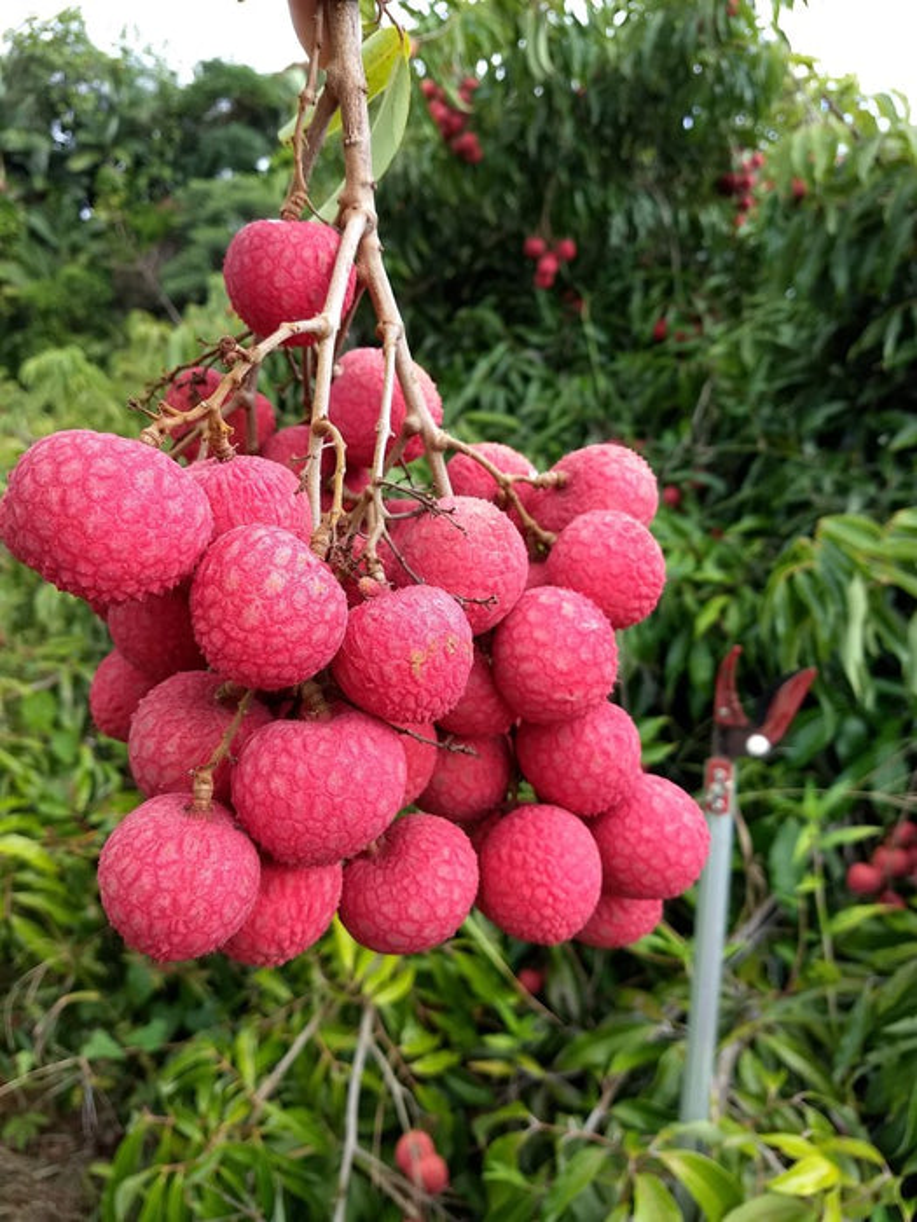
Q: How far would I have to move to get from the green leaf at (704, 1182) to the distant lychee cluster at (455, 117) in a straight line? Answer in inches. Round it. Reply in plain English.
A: The straight-line distance between the green leaf at (704, 1182) and the distant lychee cluster at (455, 117) is 62 inches.
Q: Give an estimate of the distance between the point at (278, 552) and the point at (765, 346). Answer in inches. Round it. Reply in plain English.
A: The estimated distance from the point at (765, 346) to the point at (278, 552) is 51 inches.
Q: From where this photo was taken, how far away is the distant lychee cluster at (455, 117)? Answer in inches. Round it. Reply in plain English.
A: In this image, the depth of the distant lychee cluster at (455, 117) is roughly 70 inches.
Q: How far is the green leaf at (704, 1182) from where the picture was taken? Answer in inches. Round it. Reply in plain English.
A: The green leaf at (704, 1182) appears at a camera distance of 29 inches.
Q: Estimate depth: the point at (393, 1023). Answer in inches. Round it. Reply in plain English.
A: Looking through the camera, the point at (393, 1023) is about 41 inches away.
